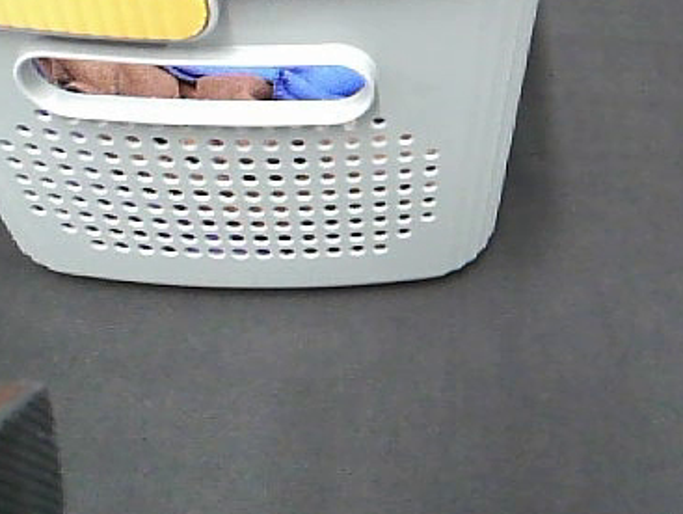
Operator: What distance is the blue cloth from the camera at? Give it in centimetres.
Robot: ~42.5 centimetres.
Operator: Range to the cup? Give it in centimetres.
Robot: Not found.
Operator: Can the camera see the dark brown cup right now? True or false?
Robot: False.
